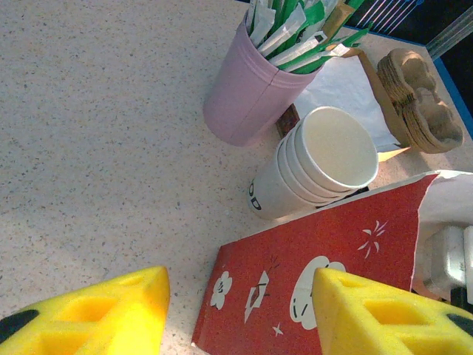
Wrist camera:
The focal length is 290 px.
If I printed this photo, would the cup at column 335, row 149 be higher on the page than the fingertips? Yes.
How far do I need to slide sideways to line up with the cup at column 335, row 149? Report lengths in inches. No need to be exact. The side offset from the fingertips to the cup at column 335, row 149 works out to 4 inches right.
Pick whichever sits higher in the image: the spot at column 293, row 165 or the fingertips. In the image, the spot at column 293, row 165 appears higher than the fingertips.
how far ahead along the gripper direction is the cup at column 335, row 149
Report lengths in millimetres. Moving straight along its axis, the tool tip reaches the level of the cup at column 335, row 149 after 224 millimetres.
